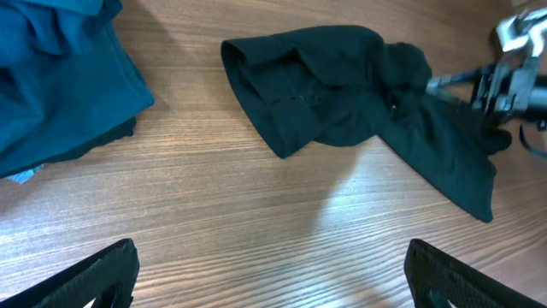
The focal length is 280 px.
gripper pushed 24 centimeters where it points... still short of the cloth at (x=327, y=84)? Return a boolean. true
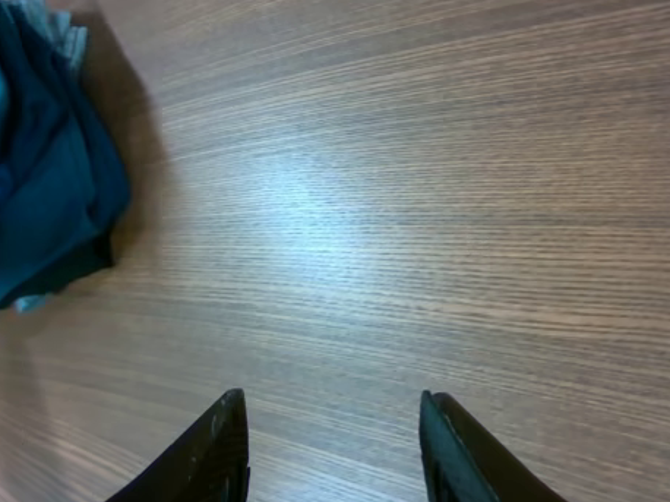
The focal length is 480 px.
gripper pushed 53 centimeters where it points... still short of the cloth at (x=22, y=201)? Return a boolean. false
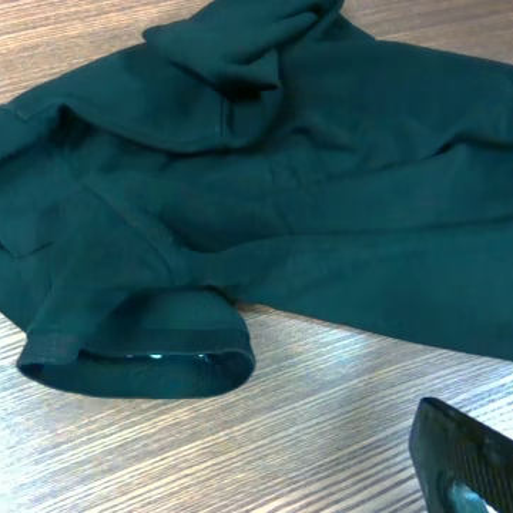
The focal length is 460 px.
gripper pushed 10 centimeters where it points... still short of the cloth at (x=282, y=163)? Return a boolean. true
